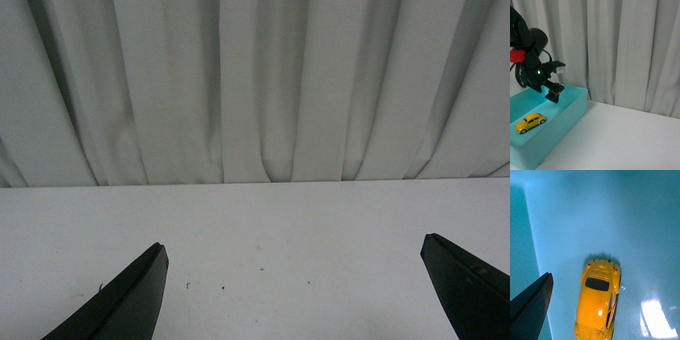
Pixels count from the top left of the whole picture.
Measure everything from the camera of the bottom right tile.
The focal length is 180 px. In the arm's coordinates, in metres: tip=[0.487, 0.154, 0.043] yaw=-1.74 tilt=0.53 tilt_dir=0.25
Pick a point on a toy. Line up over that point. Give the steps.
Toy: at (597, 299)
Going straight down, the gripper lands at: (632, 251)
Error right in the picture ~ -0.033 m
Error up in the picture ~ -0.049 m
Picture right, in the arm's axes = (cos(yaw), sin(yaw)) = (cos(-1.74), sin(-1.74)) = (-0.168, -0.986)
Picture up, in the arm's axes = (-sin(yaw), cos(yaw)) = (0.986, -0.168)
Move = error right * picture right + error up * picture up = -0.033 * (-0.168, -0.986) + (-0.049) * (0.986, -0.168) = (-0.043, 0.041) m
Target = tip + move = (0.487, 0.154) + (-0.043, 0.041) = (0.444, 0.195) m
Length of the move = sqrt((-0.043)**2 + 0.041**2) = 0.059 m
Already lined up (within 0.02 m)? 0.059 >= 0.02, so no
